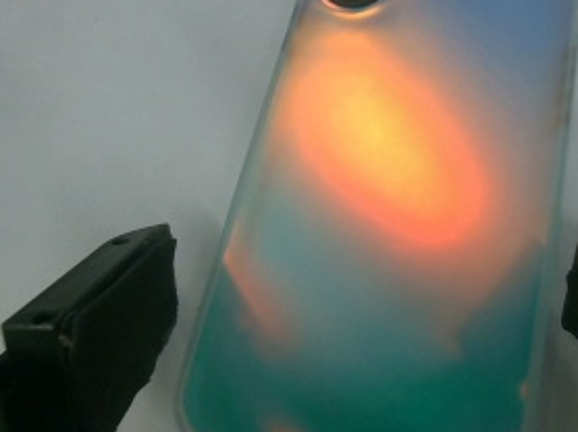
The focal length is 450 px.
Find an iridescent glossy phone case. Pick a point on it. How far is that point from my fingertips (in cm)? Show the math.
Where the fingertips would meet: at (359, 249), depth ≈ 11.2 cm
Iridescent glossy phone case: at (383, 235), depth ≈ 11.2 cm
Forward = object depth - fingertip depth = 11.2 - 11.2 = 0.0 cm
Right of the fingertips ≈ 0.6 cm
Down from the fingertips ≈ -0.3 cm
Straight-line distance = sqrt(forward^2 + right^2 + down^2) = sqrt(0.0^2 + 0.6^2 + (-0.3)^2) = 0.7 cm
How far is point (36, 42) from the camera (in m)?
0.130
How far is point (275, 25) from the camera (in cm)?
13.0
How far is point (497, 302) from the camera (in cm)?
10.7
